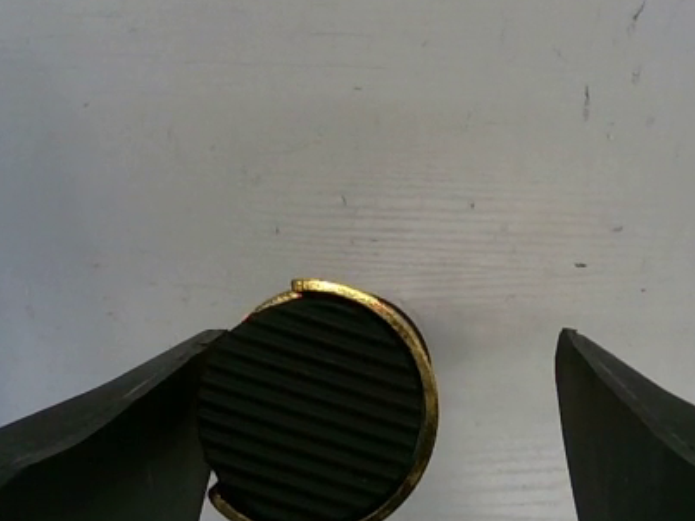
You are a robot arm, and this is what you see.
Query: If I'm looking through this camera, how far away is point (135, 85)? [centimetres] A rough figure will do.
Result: From the viewpoint of this photo, point (135, 85) is 30 centimetres away.
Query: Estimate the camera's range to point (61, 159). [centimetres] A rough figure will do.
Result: The distance from the camera to point (61, 159) is 30 centimetres.
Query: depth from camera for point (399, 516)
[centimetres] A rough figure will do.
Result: The estimated depth of point (399, 516) from the camera is 28 centimetres.
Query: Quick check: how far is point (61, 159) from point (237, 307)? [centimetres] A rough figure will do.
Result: A straight line from point (61, 159) to point (237, 307) would be 10 centimetres long.
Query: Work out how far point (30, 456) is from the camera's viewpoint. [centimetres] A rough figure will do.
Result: Along the camera's viewing axis, point (30, 456) is 8 centimetres out.
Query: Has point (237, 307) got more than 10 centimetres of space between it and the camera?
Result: Yes
